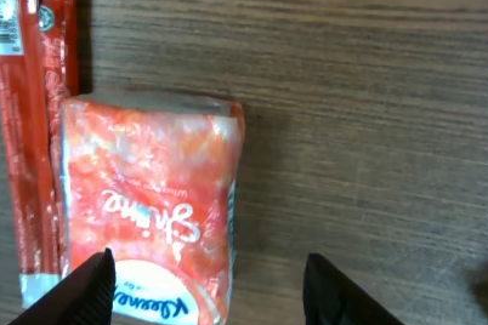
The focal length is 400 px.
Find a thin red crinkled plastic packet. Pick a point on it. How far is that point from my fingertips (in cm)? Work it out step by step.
Where the fingertips would meet: at (207, 271), depth ≈ 9.5 cm
Thin red crinkled plastic packet: at (152, 142), depth ≈ 11.3 cm
Ahead = object depth − fingertip depth = 11.3 − 9.5 = 1.8 cm
Right of the fingertips ≈ -1.6 cm
Down from the fingertips ≈ -3.1 cm
Straight-line distance = √(ahead² + right² + down²) = √(1.8² + (-1.6)² + (-3.1)²) = 3.9 cm
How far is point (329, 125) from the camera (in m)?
0.13
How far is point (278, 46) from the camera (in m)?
0.12
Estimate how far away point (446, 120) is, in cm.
12.1
